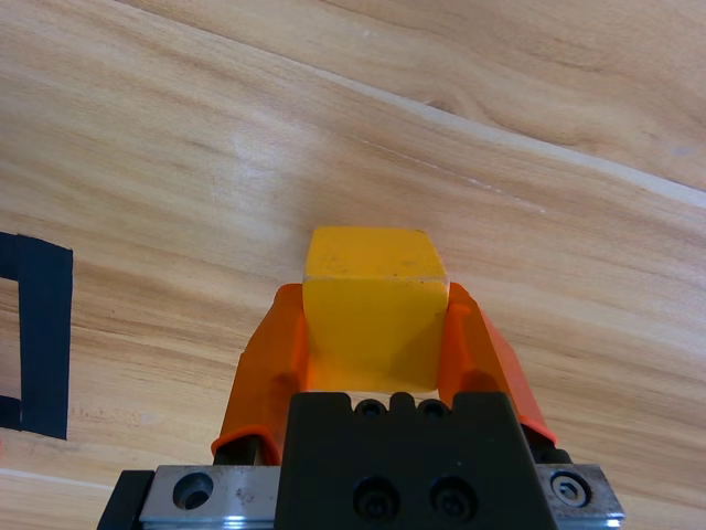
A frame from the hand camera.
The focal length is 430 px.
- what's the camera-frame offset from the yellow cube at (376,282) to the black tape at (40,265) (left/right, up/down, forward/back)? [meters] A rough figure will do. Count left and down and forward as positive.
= [0.13, -0.01, 0.05]
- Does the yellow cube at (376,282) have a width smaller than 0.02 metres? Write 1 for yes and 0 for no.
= 0
